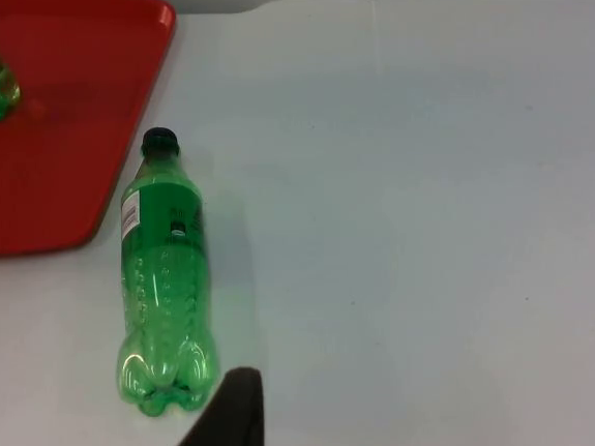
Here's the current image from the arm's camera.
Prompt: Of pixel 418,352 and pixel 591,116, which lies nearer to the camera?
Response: pixel 418,352

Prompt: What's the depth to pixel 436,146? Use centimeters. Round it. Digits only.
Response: 56

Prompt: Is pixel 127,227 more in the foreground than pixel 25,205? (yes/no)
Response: Yes

